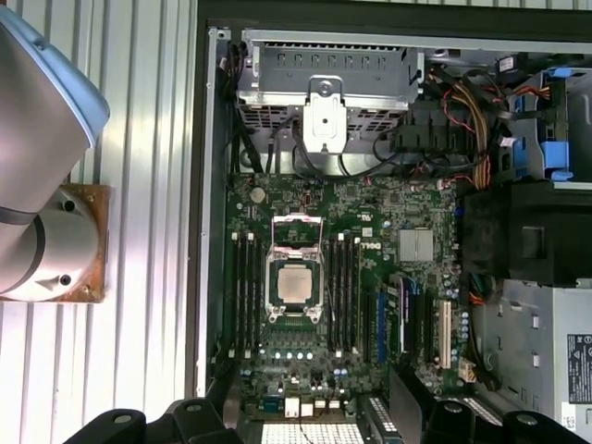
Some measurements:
The cpu seen at 291,282 and the metal drive cage seen at 328,80: which is further from the camera? Answer in a sentence.
Answer: The cpu lies farther out.
Measure how far the metal drive cage seen at 328,80 and the cpu seen at 291,282 are from each other. Give it in cm. Tell me briefly.
Answer: Looks like 24.9 cm.
How far off is pixel 160,372 from whoever took this picture (cm)? Tell me briefly.
Answer: 49.3 cm or so.
